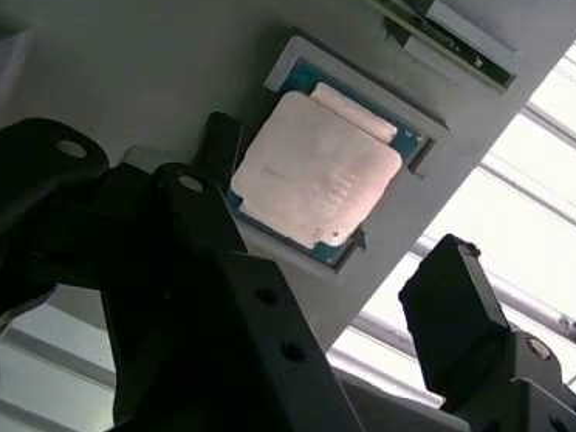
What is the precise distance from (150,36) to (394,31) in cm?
7.3

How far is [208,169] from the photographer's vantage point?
5.00 inches

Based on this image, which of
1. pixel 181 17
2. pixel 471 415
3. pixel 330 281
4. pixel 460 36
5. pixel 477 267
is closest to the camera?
pixel 471 415

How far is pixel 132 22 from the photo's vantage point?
0.185 m

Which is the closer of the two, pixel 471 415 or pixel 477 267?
pixel 471 415

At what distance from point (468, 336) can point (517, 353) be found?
0.013m

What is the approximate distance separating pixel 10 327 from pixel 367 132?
0.534 feet

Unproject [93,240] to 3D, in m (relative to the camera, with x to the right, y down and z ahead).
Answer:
(-0.032, 0.004, 0.101)

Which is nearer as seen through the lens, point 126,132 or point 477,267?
point 477,267

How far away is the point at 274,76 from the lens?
17.9cm

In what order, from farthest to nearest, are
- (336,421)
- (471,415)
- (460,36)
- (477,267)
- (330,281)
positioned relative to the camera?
(330,281) → (460,36) → (477,267) → (471,415) → (336,421)

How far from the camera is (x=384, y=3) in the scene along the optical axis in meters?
0.162

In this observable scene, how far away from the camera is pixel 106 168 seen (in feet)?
0.355

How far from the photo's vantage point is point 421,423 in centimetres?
8.6

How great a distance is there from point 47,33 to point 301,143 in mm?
84

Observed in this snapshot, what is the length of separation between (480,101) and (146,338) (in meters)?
0.137

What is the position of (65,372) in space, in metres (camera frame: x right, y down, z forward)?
(-0.092, 0.065, 0.252)

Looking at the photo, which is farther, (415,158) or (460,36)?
(415,158)

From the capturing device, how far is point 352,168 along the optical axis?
0.188 meters

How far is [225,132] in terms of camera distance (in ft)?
0.464

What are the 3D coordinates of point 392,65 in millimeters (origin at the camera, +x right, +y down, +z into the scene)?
(32, -46, 189)

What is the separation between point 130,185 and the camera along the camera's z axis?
0.112 m

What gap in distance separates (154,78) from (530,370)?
0.139 metres
